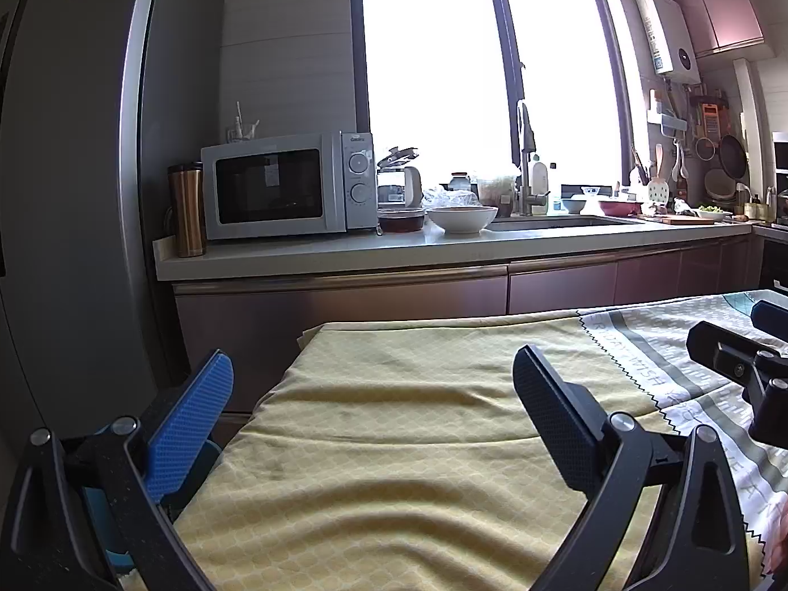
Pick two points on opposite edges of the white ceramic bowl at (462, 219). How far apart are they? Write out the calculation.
Actual size ≈ 15.4 cm
Edge pixels: (432, 221), (493, 219)
Size in pixels = √((493 - 432)² + (221 - 219)²) = 61 px
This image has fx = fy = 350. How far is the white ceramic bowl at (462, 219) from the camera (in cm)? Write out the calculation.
Distance = focal length · actual size / size in pixels = 350 · 15.4 / 61 = 88.4 cm
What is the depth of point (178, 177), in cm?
65.2
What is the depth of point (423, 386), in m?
0.323
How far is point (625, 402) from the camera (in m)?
0.244
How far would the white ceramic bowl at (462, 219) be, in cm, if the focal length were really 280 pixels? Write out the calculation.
Distance = focal length · actual size / size in pixels = 280 · 15.4 / 61 = 70.7 cm
